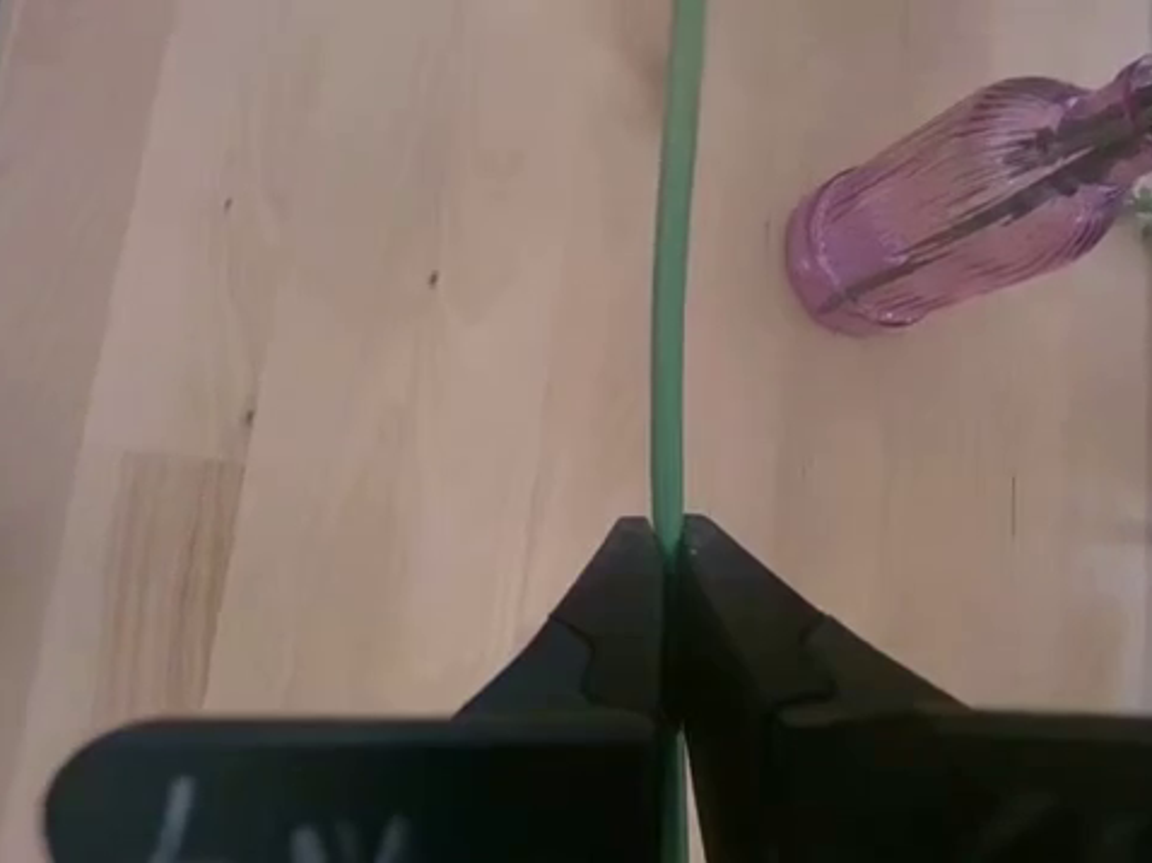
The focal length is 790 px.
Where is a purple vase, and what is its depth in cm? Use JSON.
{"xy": [960, 213], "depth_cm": 24.0}
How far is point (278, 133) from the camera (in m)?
0.255
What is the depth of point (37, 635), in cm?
22.0
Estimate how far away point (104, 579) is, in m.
0.227
